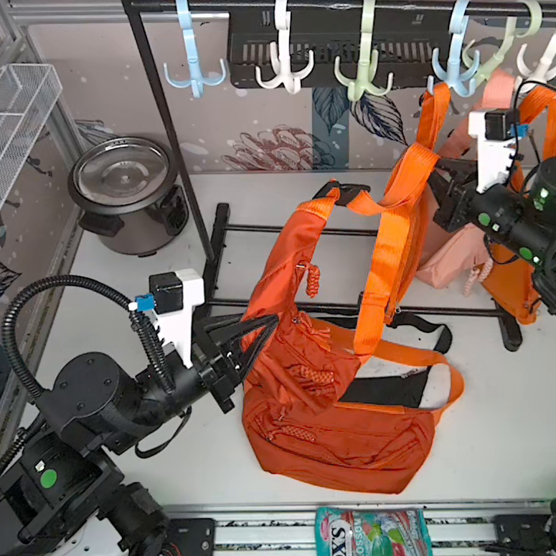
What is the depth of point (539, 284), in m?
0.542
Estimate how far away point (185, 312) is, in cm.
50.4
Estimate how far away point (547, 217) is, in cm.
52.2
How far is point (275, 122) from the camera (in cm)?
118.1
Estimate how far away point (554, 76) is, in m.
0.713
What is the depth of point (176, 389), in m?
0.516
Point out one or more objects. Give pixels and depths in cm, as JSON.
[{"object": "steel rice cooker", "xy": [128, 193], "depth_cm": 98.4}]
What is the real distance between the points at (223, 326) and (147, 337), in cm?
8.5
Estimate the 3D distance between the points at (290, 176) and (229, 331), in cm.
76.5
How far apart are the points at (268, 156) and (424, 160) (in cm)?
65.7
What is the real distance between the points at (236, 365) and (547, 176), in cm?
36.9
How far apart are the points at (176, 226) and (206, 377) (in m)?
0.597
